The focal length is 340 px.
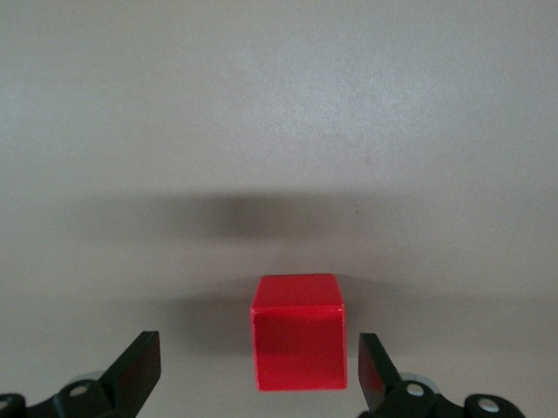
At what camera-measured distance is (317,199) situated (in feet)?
0.67

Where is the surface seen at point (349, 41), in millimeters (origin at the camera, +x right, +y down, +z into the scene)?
(37, -95, 186)

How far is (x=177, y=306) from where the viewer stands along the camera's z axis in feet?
0.72

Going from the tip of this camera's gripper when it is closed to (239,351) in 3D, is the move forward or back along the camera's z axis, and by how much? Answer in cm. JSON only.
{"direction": "forward", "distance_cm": 6.0}

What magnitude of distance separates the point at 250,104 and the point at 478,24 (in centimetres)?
13.1

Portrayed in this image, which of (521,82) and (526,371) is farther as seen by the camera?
(526,371)

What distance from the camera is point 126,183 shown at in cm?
20.6

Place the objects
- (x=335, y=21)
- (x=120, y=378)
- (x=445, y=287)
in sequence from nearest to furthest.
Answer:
1. (x=120, y=378)
2. (x=335, y=21)
3. (x=445, y=287)

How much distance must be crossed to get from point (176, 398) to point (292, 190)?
16.6 centimetres

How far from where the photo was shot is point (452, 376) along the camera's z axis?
221 mm

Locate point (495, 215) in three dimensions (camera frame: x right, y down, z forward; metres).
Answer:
(0.128, 0.002, 0.200)

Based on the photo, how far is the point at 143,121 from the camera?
7.83 inches

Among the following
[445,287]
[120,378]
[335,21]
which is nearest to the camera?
[120,378]

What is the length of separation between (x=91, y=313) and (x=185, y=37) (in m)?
0.18

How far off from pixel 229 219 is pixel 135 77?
0.326 ft

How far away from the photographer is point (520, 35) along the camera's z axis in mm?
182

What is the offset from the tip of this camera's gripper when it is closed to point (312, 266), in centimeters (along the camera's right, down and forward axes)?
(3.0, -2.9, 4.7)

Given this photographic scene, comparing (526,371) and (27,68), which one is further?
(526,371)

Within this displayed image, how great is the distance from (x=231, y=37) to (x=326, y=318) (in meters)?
0.16

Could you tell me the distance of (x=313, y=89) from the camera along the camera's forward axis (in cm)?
19.1

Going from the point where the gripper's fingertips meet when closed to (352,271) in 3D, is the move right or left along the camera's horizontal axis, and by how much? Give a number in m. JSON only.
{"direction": "right", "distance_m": 0.055}

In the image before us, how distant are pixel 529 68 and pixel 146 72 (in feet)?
0.70

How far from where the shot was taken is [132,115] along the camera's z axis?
0.20m

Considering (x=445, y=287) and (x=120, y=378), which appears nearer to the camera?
(x=120, y=378)

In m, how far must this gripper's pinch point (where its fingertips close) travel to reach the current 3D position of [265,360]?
0.01

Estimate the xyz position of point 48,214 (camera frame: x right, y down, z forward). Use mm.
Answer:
(-148, 1, 212)

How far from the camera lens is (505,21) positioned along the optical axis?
18.1 cm
